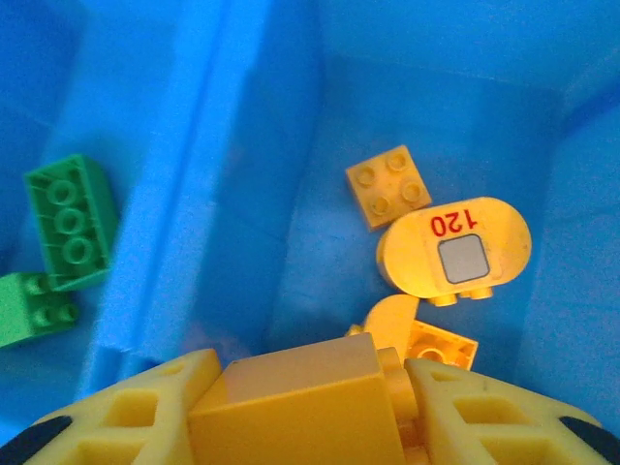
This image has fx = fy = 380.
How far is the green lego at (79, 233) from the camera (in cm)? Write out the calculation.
Physical span ≈ 6.7 cm
Edge pixels: (61, 160), (92, 284)
Apparent span = √((92 - 61)² + (284 - 160)²) = 128 px
Depth = focal length × physical span / apparent span = 380 × 6.7 / 128 = 19.9 cm
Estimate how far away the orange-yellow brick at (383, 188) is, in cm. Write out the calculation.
Physical span ≈ 3.2 cm
Edge pixels: (358, 200), (419, 173)
Apparent span = √((419 - 358)² + (200 - 173)²) = 67 px
Depth = focal length × physical span / apparent span = 380 × 3.2 / 67 = 18.1 cm
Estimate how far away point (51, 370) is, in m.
0.20
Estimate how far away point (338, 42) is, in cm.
19.8
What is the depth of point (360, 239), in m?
0.20
